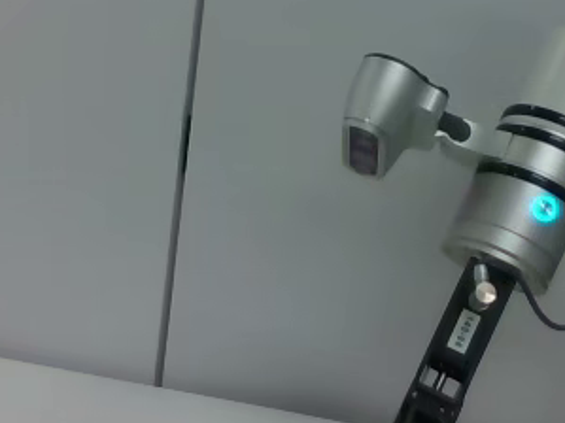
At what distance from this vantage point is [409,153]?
2.702ft

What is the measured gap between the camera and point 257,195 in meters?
0.84

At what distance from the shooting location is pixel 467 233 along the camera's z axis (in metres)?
0.59

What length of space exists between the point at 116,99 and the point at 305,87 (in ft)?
0.46

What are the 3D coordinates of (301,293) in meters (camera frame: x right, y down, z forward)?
(0.014, 0.060, 0.851)

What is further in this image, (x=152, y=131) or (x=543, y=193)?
(x=152, y=131)

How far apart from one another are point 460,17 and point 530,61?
0.06 m

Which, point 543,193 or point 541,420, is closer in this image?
point 543,193

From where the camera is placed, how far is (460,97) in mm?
812

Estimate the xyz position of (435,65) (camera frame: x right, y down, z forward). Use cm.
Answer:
(10.6, -10.2, 81.0)

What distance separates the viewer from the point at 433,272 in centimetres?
83.7

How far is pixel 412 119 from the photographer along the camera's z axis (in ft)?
2.06

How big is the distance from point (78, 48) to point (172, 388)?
265mm

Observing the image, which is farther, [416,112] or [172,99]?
[172,99]

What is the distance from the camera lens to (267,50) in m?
0.82

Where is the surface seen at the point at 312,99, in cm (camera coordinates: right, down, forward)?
(2.2, -8.1, 82.5)

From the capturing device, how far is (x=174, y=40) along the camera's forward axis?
2.720 ft

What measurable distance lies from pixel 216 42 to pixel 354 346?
0.24 meters

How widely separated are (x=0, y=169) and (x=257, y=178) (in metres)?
0.20

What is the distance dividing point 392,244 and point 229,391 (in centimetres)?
16.5

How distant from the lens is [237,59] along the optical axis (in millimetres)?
826
